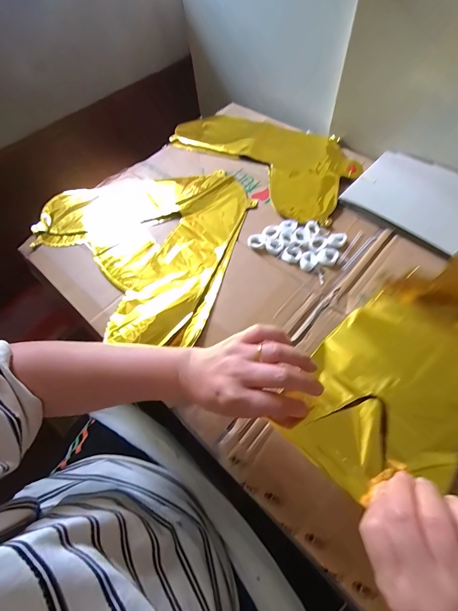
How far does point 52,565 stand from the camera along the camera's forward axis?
200 mm

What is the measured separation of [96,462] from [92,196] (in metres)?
0.47

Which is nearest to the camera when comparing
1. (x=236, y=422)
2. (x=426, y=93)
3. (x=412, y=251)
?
(x=236, y=422)

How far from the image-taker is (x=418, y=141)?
54.3 centimetres

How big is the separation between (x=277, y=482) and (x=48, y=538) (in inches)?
8.35

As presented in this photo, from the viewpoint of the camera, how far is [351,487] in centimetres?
26.0

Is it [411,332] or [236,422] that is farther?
[236,422]

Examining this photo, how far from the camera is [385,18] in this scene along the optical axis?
441mm

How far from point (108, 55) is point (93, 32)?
5.20 inches

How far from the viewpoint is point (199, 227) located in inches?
19.26

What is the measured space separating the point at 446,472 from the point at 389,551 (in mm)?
92

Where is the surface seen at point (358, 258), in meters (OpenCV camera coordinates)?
(0.201, -0.072, 0.444)

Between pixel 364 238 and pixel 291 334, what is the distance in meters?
0.21

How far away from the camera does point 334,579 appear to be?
27.2 centimetres

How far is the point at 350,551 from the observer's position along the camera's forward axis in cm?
27.9

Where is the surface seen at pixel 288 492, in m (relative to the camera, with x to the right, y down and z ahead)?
(0.064, 0.200, 0.307)

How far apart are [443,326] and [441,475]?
5.59 inches

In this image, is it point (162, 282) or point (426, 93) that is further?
point (426, 93)

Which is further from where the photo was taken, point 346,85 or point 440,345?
point 346,85

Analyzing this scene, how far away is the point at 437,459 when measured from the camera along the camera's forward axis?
247 mm

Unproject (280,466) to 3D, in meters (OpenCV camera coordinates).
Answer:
(0.057, 0.179, 0.320)

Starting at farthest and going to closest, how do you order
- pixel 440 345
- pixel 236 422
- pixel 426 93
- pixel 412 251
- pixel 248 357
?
1. pixel 426 93
2. pixel 412 251
3. pixel 236 422
4. pixel 440 345
5. pixel 248 357

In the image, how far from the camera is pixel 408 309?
1.059ft
